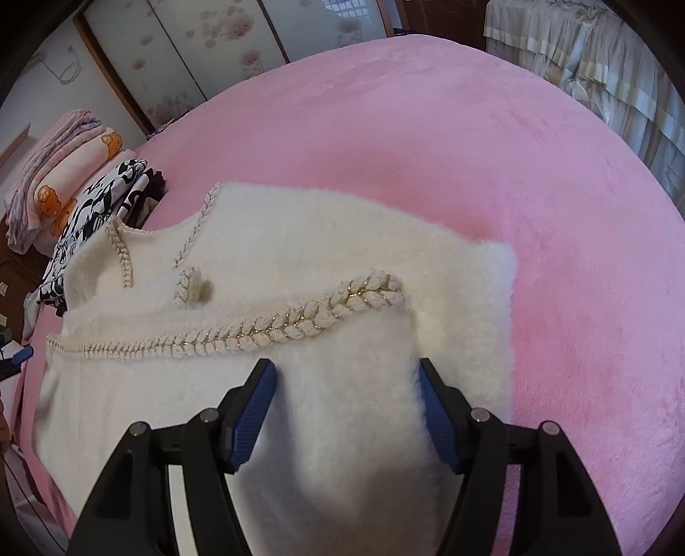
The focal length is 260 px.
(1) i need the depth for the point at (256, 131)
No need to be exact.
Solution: 0.33 m from the camera.
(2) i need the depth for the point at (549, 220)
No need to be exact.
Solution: 0.12 m from the camera.
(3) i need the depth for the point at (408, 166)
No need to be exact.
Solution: 0.18 m from the camera.
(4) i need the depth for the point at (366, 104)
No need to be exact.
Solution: 0.27 m from the camera.
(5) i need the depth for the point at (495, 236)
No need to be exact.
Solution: 0.13 m from the camera.
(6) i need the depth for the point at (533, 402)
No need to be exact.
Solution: 0.09 m from the camera.
